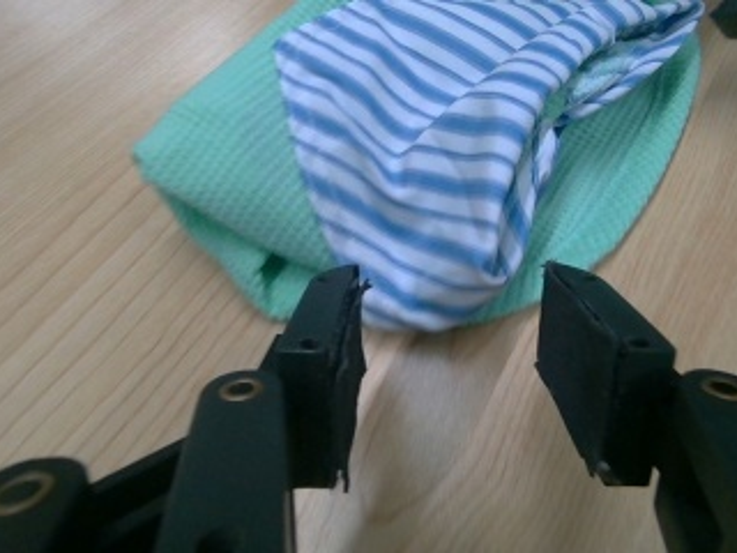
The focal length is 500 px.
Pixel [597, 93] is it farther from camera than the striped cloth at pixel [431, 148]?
yes

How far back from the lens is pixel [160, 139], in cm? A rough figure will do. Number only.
14

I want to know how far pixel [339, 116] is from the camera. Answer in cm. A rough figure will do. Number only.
12

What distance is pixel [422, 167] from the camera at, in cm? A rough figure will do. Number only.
11

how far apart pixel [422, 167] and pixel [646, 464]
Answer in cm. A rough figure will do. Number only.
7

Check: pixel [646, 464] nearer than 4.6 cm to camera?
no

